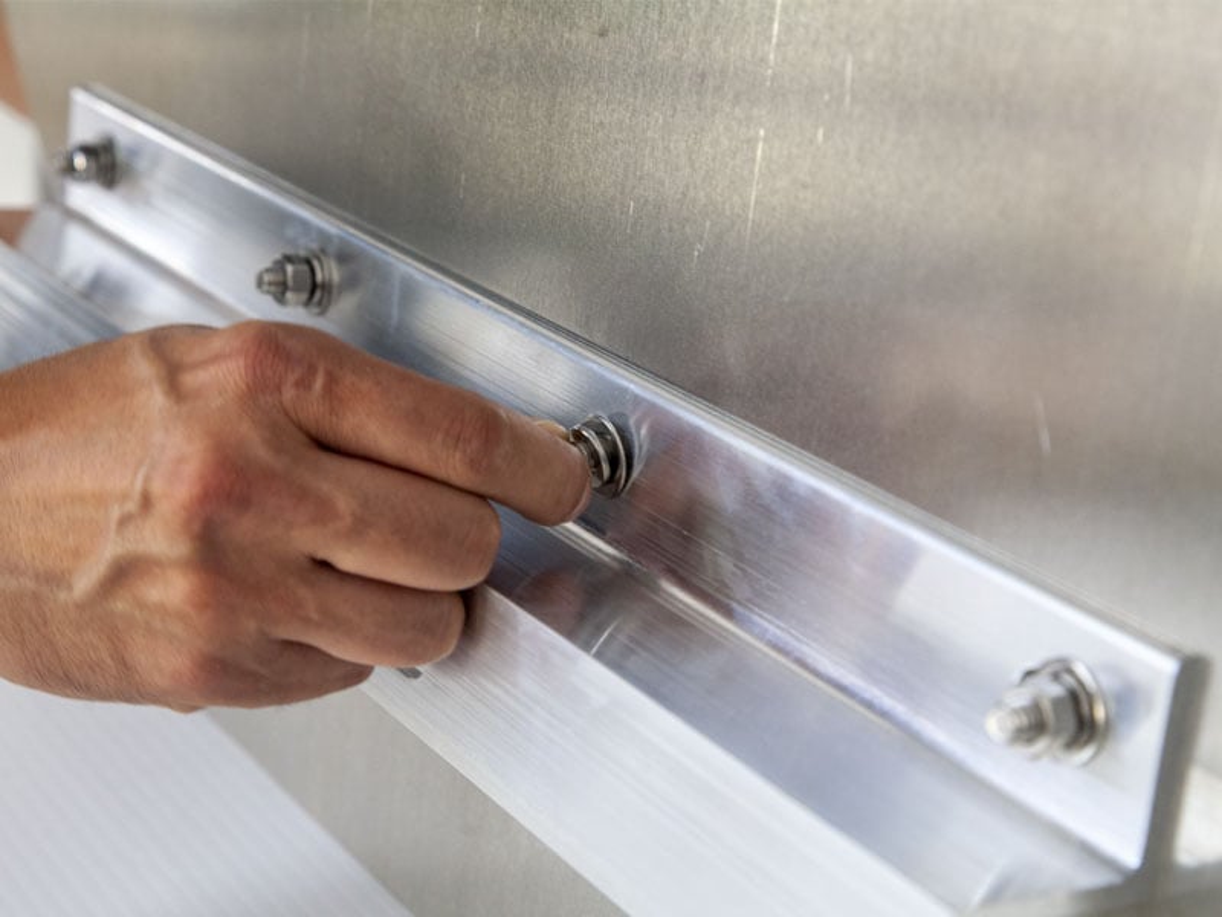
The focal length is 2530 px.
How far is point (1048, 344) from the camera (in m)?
0.484
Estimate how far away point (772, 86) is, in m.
0.536
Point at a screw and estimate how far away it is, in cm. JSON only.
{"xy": [1051, 712], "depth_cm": 47.0}
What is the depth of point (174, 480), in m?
0.533
